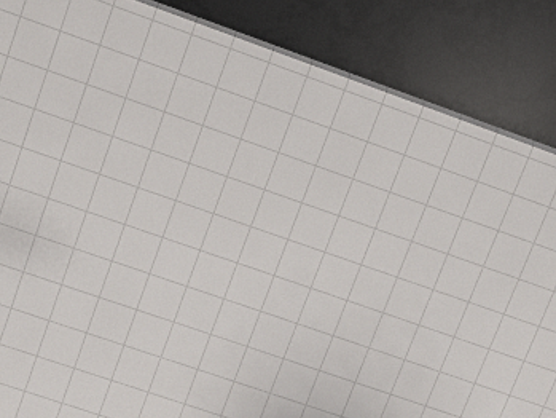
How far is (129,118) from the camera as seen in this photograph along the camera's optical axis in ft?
0.939

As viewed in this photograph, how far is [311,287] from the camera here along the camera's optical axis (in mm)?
305

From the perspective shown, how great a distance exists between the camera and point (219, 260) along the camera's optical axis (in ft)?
0.983

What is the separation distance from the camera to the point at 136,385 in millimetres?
307

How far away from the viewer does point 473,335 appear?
31.4cm

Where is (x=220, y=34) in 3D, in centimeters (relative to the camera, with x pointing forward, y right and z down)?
(28.3, -2.0, -5.9)

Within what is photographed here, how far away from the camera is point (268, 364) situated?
0.310 meters

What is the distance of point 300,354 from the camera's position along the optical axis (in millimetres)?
310

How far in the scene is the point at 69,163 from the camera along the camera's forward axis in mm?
287

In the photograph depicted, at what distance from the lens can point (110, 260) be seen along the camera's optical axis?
0.296 m
